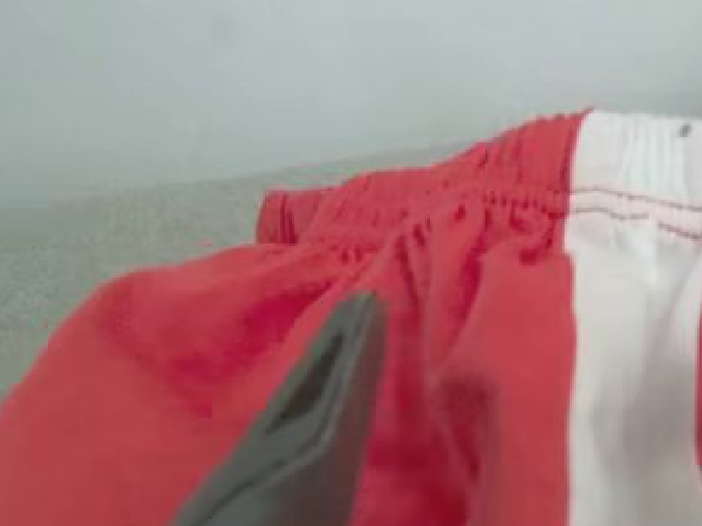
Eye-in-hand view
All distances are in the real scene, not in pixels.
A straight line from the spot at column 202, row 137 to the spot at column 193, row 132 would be 0.005 m long.
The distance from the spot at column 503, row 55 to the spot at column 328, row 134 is 0.123 m.
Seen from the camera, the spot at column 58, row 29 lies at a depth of 0.437 m.
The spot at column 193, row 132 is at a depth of 0.492 m.
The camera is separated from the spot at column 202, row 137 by 0.494 m.
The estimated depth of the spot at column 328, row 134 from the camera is 0.521 m.
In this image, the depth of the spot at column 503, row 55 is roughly 0.531 m.
